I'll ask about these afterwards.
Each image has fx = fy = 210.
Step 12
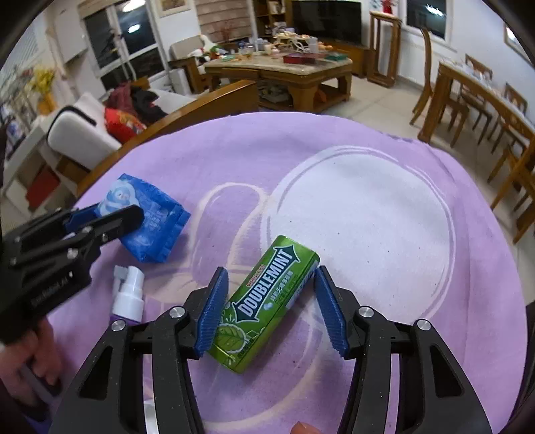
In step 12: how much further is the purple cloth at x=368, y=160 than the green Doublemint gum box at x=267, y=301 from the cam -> Approximately 0.069 metres.
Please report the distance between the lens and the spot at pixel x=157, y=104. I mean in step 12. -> Approximately 1.183 metres.
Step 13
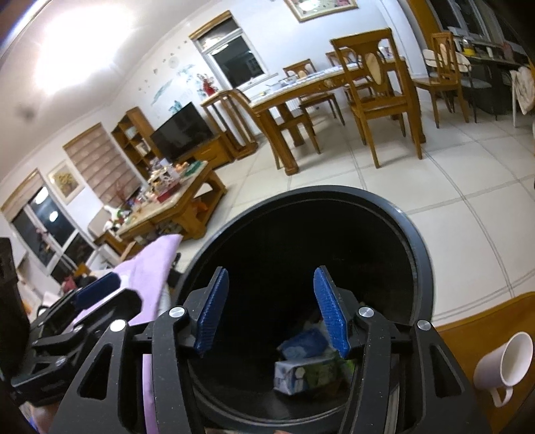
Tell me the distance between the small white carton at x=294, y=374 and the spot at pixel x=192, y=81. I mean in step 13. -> Approximately 3.801 metres.
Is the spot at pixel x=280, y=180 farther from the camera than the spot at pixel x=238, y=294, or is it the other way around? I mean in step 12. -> The spot at pixel x=280, y=180.
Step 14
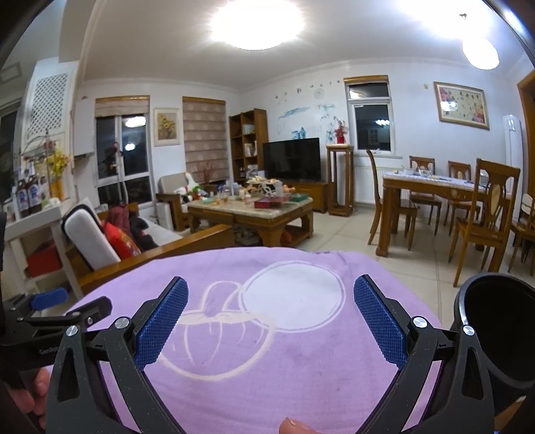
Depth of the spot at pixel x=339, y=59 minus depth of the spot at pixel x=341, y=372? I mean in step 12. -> Approximately 1.166 metres.
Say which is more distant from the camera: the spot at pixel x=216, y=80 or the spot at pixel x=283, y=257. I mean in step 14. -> The spot at pixel x=216, y=80.
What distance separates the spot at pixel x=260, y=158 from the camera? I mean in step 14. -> Approximately 3.909 metres.
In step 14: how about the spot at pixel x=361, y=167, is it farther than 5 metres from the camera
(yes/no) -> No.
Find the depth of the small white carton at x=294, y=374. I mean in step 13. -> Approximately 0.205 metres.
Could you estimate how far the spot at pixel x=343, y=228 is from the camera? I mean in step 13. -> Approximately 0.241 metres.
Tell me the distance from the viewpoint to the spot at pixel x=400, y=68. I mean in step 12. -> Approximately 1.850 metres.
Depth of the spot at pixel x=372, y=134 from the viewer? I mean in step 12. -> Approximately 0.186 metres.
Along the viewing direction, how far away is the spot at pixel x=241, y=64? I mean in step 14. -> Approximately 2.805 metres.
